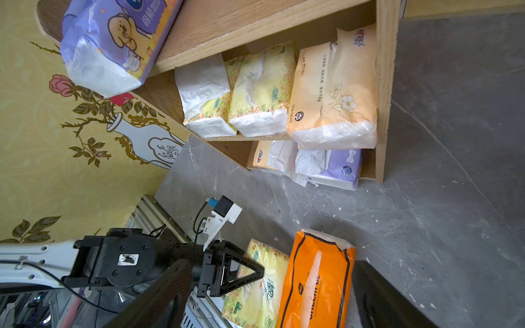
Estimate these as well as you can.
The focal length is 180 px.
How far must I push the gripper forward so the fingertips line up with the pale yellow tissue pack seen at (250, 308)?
4.7 in ahead.
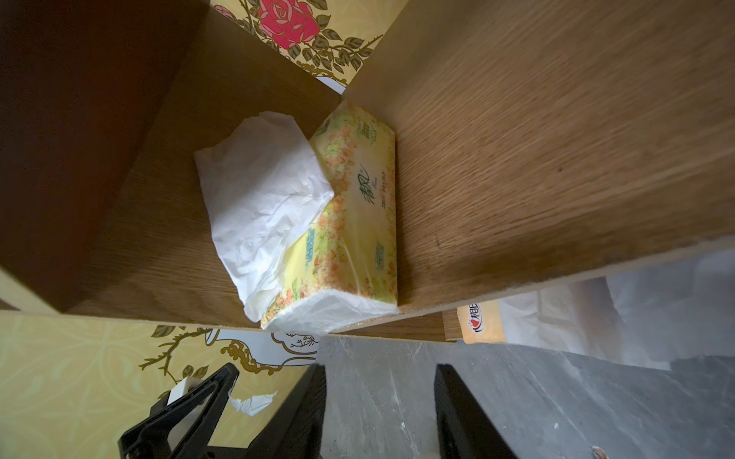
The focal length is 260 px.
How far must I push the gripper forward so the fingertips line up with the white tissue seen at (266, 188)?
3.5 in ahead.
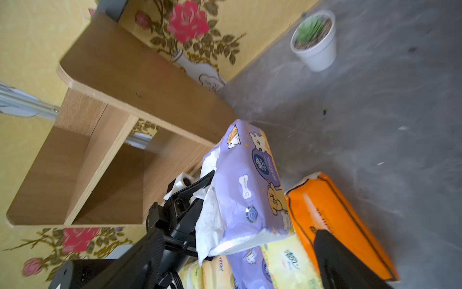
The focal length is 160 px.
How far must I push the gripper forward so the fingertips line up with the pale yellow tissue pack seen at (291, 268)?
3.9 in ahead.
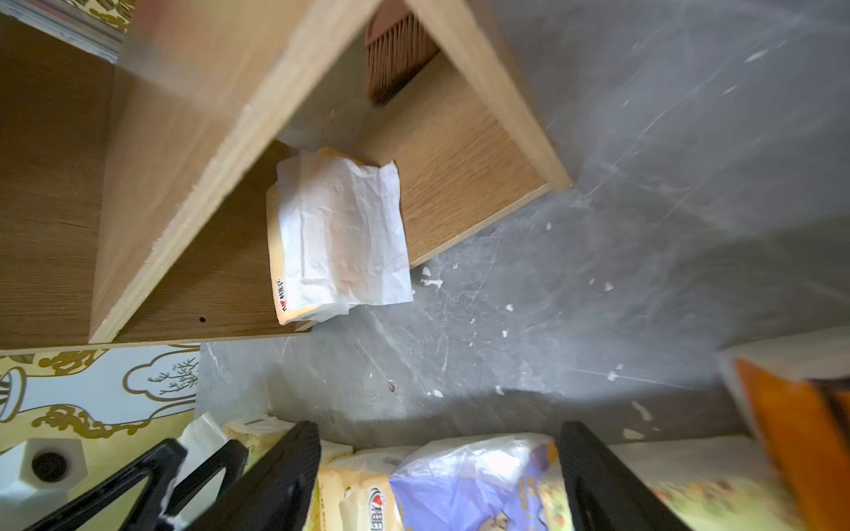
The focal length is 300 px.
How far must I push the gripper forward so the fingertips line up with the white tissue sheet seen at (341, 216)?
6.5 in ahead.
